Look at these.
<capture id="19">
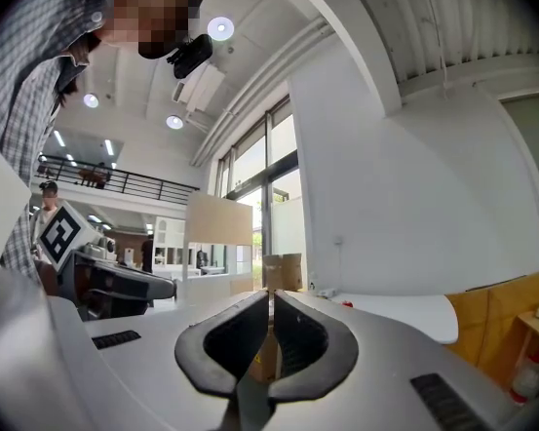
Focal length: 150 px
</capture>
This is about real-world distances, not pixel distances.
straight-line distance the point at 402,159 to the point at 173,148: 6.64 meters
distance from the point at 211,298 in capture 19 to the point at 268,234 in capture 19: 1.33 meters
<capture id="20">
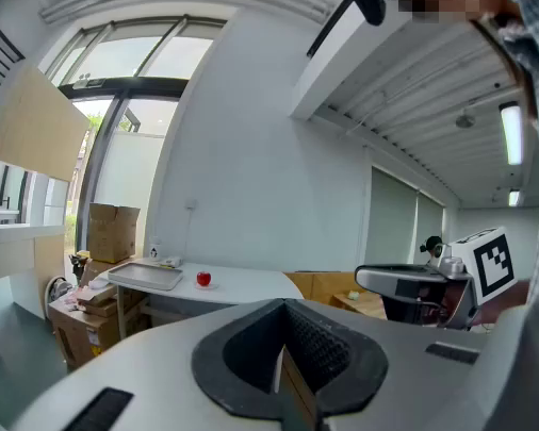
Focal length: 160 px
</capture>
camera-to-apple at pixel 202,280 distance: 0.81 meters
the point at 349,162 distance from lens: 1.84 meters
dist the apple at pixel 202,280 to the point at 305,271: 1.08 meters
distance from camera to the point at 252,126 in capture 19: 3.87 meters
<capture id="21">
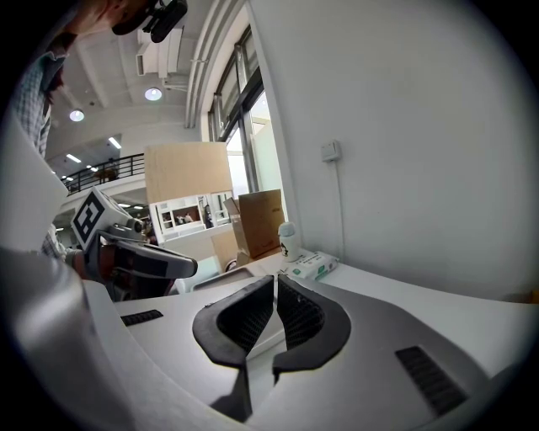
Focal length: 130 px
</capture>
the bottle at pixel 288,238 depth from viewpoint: 0.57 meters
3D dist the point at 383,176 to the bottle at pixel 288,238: 0.46 meters
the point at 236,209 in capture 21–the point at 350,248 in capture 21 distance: 0.68 meters
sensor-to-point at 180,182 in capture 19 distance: 4.98 meters
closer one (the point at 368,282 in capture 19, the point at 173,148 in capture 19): The point at 368,282 in capture 19
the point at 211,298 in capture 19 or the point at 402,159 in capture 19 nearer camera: The point at 402,159 in capture 19
